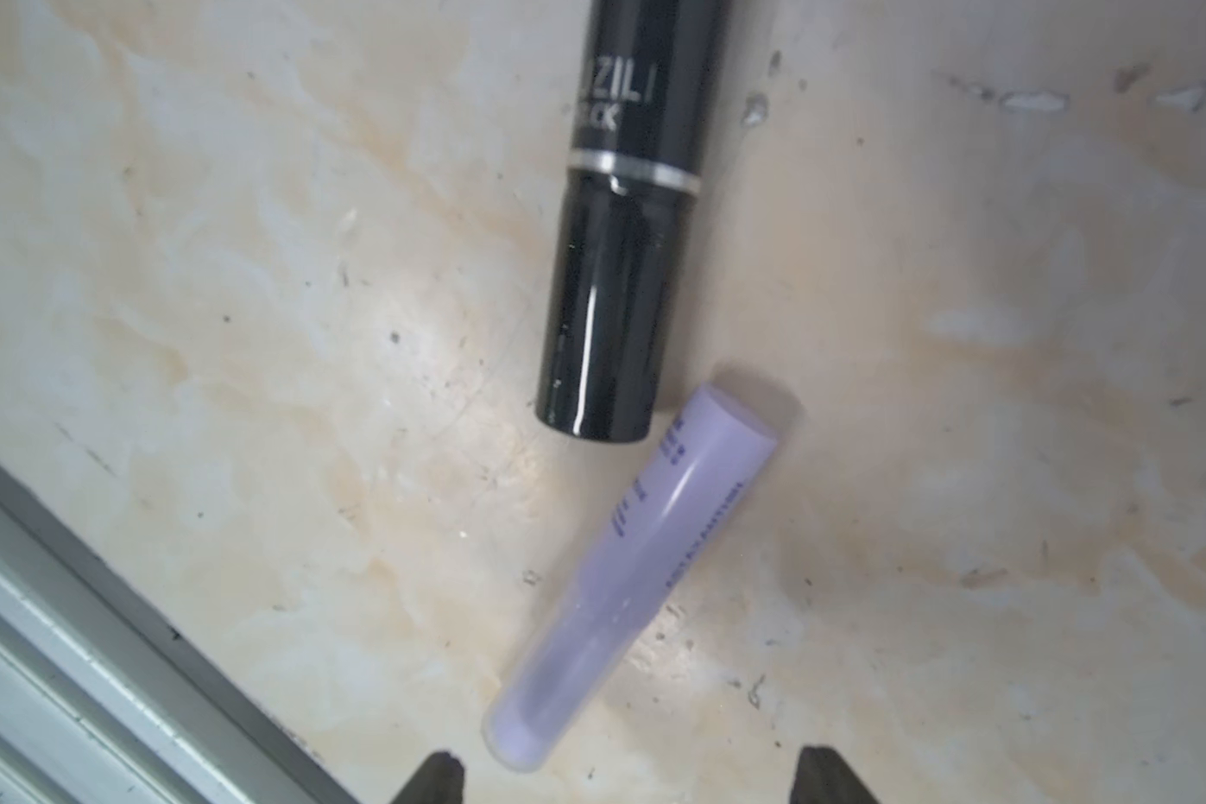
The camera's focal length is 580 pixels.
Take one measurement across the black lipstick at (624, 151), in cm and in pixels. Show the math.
True span: about 1.9 cm
Edges: (572, 142), (699, 164)
Apparent span = sqrt((699 - 572)^2 + (164 - 142)^2) = 129 px
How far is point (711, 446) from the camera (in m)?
0.098
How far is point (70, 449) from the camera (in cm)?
12.3
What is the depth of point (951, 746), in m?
0.125
